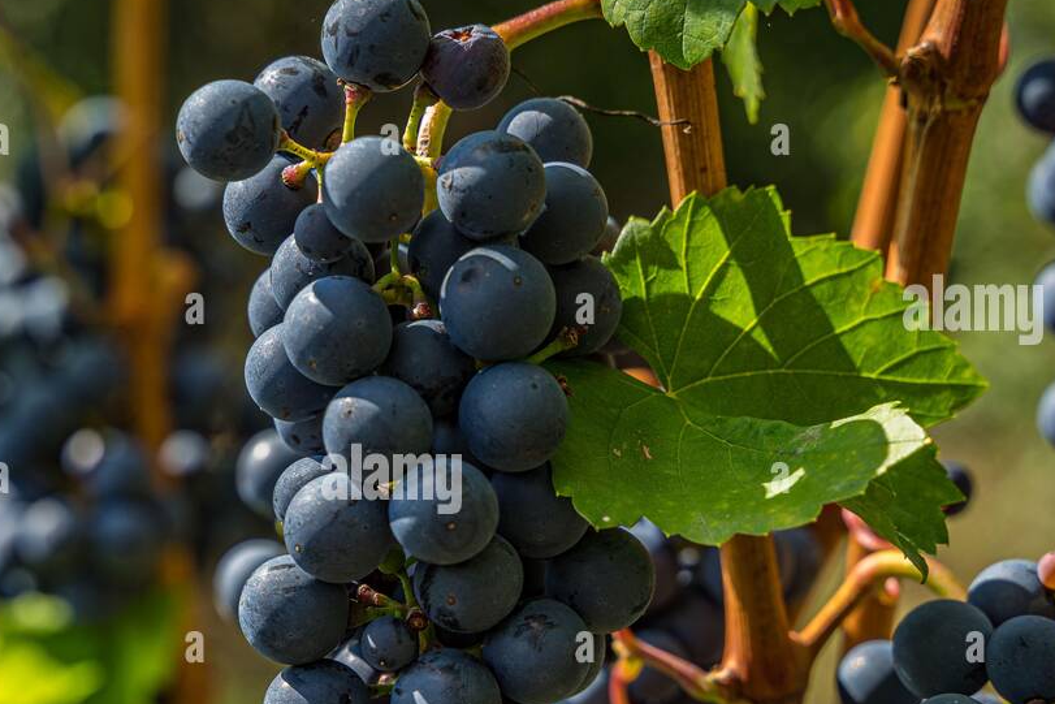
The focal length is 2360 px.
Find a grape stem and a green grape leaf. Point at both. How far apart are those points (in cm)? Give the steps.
Grape stem: at (865, 588), depth ≈ 35.6 cm
Green grape leaf: at (759, 385), depth ≈ 32.8 cm
Difference across the image ≈ 3.5 cm
Depth difference = 35.6 - 32.8 = 2.8 cm
Straight-line distance = √(difference across the image² + depth difference²) = √(3.5² + 2.8²) = 4.5 cm
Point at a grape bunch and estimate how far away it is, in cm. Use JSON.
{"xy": [413, 491], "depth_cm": 30.4}
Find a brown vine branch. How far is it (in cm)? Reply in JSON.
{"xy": [742, 555], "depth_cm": 33.8}
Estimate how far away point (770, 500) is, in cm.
30.0
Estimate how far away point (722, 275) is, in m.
0.326
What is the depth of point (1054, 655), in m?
0.327
